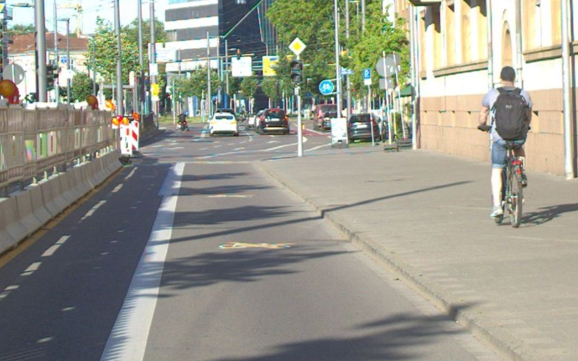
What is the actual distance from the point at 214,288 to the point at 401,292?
5.04 feet

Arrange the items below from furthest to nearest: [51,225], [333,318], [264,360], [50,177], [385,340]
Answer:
[50,177] > [51,225] > [333,318] > [385,340] > [264,360]

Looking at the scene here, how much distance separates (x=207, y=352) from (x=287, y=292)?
4.18 meters

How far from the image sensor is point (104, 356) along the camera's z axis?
41.3 ft

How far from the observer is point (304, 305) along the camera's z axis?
15.7 meters

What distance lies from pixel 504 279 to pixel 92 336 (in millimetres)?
4555

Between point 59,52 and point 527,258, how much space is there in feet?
150

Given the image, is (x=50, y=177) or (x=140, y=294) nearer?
(x=140, y=294)

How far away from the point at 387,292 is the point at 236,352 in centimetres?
434

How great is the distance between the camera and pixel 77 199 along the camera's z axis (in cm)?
3129

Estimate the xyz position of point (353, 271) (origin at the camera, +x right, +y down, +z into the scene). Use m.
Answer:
(0.57, 0.81, 19.19)

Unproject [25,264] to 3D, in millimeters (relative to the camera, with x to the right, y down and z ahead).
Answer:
(-2414, 766, 19689)

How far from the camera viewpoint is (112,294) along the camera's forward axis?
16625 mm

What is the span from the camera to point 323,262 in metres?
20.4

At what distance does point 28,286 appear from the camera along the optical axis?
1742cm

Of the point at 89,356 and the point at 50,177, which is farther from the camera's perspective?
the point at 50,177

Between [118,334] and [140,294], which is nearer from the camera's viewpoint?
[118,334]

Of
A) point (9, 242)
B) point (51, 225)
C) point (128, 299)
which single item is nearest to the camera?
point (128, 299)

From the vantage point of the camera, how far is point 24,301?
636 inches

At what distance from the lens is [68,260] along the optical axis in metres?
20.5

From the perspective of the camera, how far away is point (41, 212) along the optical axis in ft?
84.6

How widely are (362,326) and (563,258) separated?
15.3 feet

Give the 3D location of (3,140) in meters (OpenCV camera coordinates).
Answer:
(-2.98, -0.42, 22.35)
